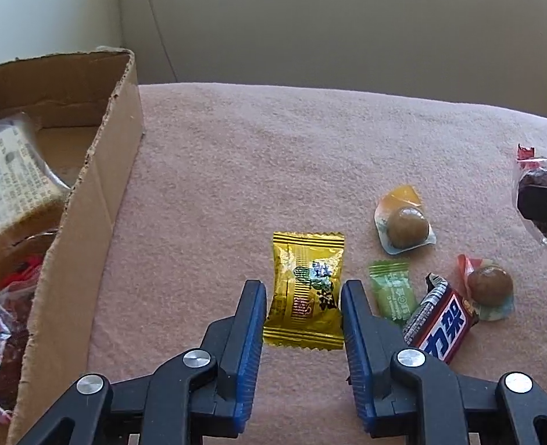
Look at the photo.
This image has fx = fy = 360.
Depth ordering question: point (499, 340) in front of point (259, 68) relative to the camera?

yep

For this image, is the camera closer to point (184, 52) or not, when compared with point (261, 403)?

nope

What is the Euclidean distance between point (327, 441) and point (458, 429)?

around 3.7 inches

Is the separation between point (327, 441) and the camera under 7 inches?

yep

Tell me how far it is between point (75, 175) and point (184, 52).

around 19.6 inches

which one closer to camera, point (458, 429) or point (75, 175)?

point (458, 429)

